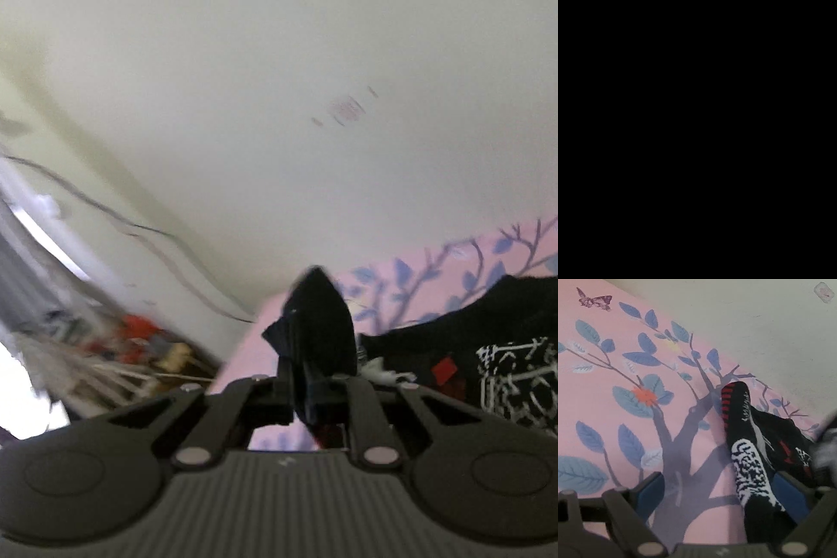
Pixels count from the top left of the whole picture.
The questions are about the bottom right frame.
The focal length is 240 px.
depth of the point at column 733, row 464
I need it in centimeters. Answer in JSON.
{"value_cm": 22.3}

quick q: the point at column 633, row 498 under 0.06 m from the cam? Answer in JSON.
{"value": false}

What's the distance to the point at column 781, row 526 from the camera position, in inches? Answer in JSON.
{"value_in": 7.3}

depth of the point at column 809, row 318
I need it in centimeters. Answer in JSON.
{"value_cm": 36.7}

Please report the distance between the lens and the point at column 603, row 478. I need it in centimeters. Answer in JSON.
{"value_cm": 14.5}

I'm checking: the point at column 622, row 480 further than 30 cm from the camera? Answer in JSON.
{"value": false}

